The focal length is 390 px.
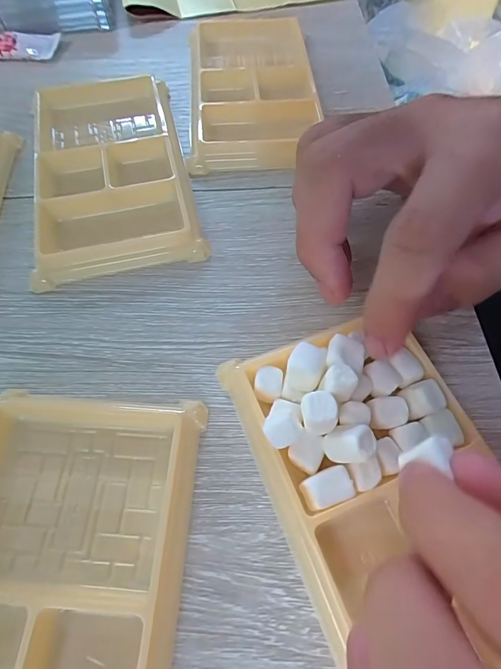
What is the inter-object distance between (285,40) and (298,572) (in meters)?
0.30

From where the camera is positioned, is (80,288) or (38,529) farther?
(80,288)

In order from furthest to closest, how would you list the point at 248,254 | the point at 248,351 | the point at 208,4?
1. the point at 208,4
2. the point at 248,254
3. the point at 248,351

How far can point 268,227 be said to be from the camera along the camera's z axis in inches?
7.49

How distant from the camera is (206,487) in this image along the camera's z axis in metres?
0.14

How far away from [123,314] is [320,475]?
104mm

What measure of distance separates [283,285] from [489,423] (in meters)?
0.10

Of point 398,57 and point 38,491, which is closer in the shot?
point 38,491

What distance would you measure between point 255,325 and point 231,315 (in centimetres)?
1.1

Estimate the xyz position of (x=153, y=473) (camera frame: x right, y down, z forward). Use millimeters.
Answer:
(-35, 50, 138)

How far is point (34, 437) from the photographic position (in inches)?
5.65

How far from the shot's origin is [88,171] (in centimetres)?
20.6

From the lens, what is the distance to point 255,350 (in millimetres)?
161

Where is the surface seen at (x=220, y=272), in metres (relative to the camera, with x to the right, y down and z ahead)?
(-0.014, -0.029, 0.178)

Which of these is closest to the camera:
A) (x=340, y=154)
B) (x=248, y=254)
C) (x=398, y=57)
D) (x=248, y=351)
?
(x=340, y=154)

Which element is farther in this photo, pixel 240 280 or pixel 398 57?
pixel 398 57

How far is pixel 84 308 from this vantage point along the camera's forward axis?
170mm

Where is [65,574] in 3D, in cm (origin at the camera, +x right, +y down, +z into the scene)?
(-5.9, 7.7, 12.4)

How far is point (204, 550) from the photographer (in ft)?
0.42

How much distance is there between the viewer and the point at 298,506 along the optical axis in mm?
125

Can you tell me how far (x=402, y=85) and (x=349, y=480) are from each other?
0.50 m

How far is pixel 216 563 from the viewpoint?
12.7 cm

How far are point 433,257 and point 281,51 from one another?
22.8 cm
